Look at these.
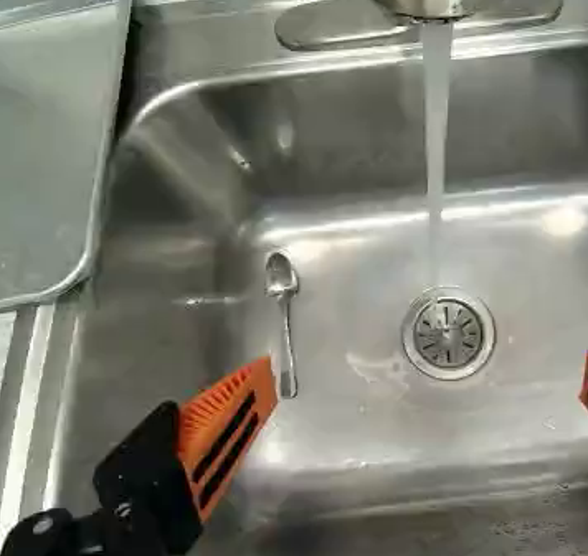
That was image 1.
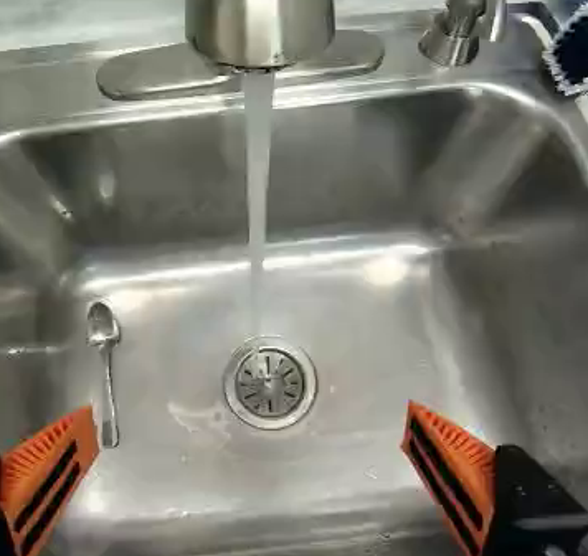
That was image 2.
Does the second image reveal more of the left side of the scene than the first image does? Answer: no
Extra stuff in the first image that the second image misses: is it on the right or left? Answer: left
